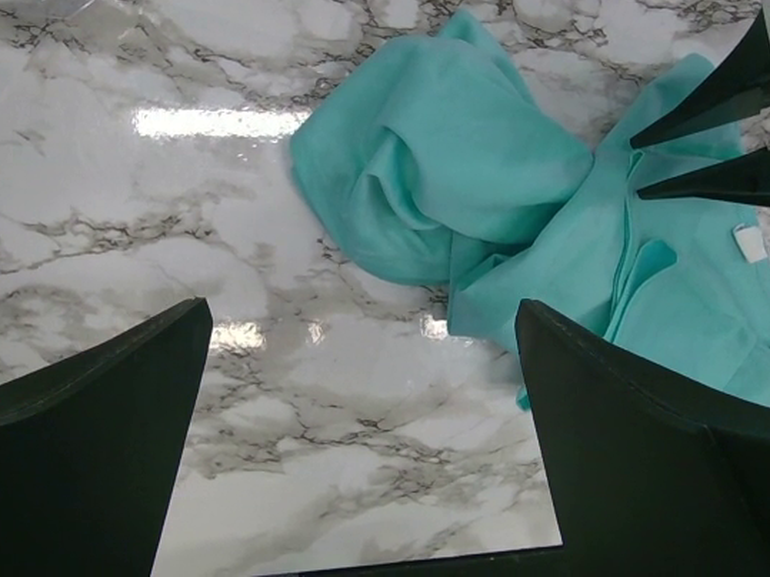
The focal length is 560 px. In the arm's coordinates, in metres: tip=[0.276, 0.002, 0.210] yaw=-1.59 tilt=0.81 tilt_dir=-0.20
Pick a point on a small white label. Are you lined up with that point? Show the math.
Small white label: at (747, 237)
Where the gripper would land, going straight down: (310, 246)
Gap right in the image ≈ 0.307 m
Gap up in the image ≈ 0.002 m
Image right, in the arm's axes = (cos(yaw), sin(yaw)) = (cos(-1.59), sin(-1.59)) = (-0.019, -1.000)
Image up, in the arm's axes = (-sin(yaw), cos(yaw)) = (1.000, -0.019)
Move = gap right × image right + gap up × image up = 0.307 × (-0.019, -1.000) + 0.002 × (1.000, -0.019) = (-0.004, -0.307) m
Target = tip + move = (0.276, 0.002) + (-0.004, -0.307) = (0.272, -0.305) m
Distance to move = √((-0.004)² + (-0.307)²) = 0.307 m
Lined up (within 0.02 m)? 0.307 ≥ 0.02, so no
